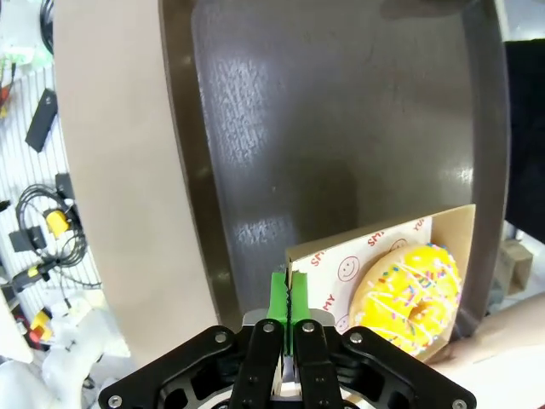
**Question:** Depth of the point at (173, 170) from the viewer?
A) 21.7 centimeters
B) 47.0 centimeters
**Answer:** B

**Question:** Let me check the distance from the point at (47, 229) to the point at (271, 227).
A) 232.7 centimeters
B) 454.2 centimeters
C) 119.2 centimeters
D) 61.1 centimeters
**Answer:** D

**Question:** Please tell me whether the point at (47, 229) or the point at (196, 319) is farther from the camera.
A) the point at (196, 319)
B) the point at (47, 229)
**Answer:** B

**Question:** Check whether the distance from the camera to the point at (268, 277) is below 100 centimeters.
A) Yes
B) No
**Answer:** A

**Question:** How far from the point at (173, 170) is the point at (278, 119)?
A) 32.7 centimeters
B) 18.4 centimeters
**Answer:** B

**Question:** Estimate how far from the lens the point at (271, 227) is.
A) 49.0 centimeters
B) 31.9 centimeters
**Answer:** A

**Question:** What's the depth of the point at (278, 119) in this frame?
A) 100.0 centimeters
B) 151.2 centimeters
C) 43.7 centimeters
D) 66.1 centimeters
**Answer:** C

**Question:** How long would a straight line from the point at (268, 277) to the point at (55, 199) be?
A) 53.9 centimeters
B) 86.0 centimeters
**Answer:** A

